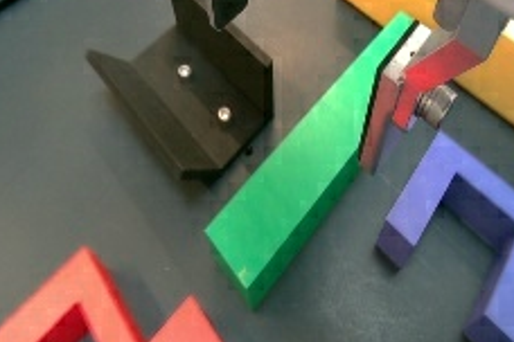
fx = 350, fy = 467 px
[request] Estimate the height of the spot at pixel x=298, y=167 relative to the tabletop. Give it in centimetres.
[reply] About 3.6 cm.
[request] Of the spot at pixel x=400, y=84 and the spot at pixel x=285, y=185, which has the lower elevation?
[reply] The spot at pixel x=285, y=185.
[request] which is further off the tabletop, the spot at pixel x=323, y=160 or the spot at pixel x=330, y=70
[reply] The spot at pixel x=323, y=160.
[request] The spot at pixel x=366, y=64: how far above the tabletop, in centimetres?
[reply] About 3.6 cm.
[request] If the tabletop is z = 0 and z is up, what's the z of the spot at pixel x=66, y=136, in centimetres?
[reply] About 0.0 cm.
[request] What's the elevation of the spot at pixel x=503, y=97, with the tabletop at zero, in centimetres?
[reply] About 1.6 cm.
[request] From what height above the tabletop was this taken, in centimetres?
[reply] About 22.5 cm.
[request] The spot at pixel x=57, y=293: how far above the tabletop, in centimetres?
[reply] About 3.0 cm.
